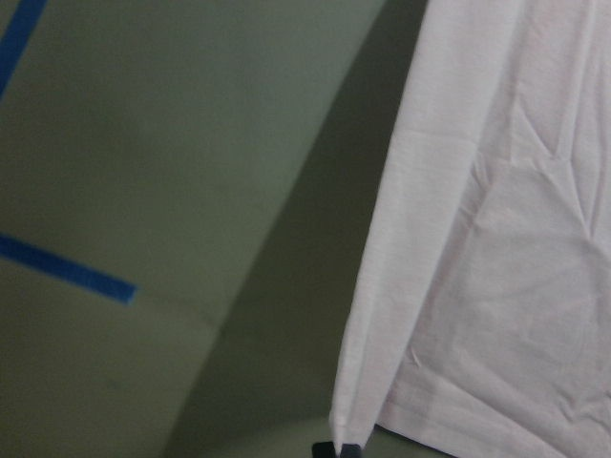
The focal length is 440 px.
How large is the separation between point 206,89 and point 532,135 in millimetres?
187

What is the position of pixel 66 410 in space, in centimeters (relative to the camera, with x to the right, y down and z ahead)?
(-12.6, 9.5, 23.3)

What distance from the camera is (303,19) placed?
0.246 metres

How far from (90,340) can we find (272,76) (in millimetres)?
172

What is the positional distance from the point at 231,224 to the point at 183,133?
0.182 feet

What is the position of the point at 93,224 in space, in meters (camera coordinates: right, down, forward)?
(-0.111, -0.004, 0.232)

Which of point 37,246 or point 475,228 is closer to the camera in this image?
point 37,246

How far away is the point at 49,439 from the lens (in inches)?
9.18

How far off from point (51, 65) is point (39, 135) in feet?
0.120

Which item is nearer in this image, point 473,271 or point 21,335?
point 21,335

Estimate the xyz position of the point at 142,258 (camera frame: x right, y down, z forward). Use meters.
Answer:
(-0.087, 0.014, 0.237)

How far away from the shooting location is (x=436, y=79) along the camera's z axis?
0.731 ft

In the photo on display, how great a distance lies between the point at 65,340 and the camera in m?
0.231

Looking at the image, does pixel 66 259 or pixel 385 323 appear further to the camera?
pixel 66 259

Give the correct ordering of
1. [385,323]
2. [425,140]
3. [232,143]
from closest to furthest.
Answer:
[385,323] < [425,140] < [232,143]

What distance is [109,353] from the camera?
23.5 centimetres

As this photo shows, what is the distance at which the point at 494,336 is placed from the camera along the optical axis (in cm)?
25.8

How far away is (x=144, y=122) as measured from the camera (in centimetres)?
23.6

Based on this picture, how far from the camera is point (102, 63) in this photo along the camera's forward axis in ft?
0.757

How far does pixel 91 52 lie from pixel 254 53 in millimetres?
84

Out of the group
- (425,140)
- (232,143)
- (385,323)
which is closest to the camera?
(385,323)

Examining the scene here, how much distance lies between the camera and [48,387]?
0.231 metres

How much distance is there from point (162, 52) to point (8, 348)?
0.570ft
